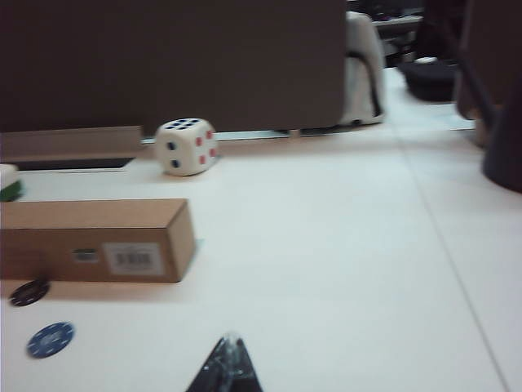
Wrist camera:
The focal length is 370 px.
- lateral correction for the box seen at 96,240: left
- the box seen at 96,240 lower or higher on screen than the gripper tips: higher
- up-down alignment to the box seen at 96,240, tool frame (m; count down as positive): 0.16
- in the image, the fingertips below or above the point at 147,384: above
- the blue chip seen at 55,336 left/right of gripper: left
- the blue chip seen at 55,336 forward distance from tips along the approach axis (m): 0.15
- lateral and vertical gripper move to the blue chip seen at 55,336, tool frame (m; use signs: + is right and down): (-0.18, 0.20)
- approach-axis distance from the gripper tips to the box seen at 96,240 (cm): 23
